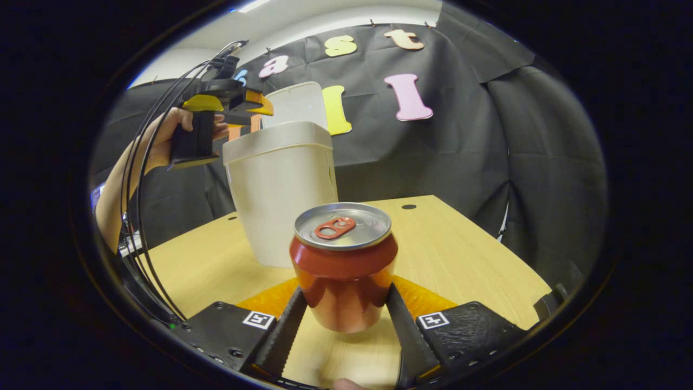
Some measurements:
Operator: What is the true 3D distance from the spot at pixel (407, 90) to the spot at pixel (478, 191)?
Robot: Somewhere around 61.4 cm.
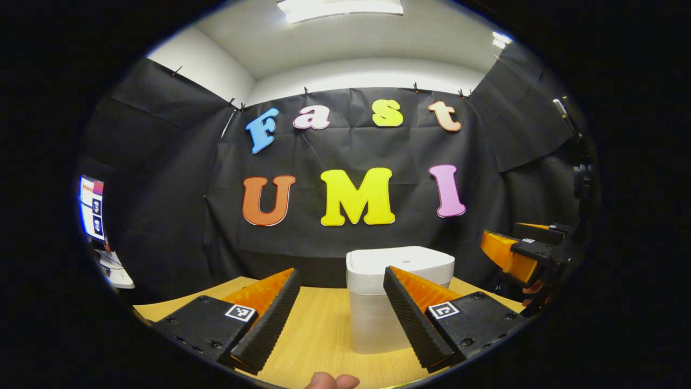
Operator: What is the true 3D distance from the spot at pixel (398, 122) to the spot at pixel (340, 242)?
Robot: Somewhere around 77.4 cm.
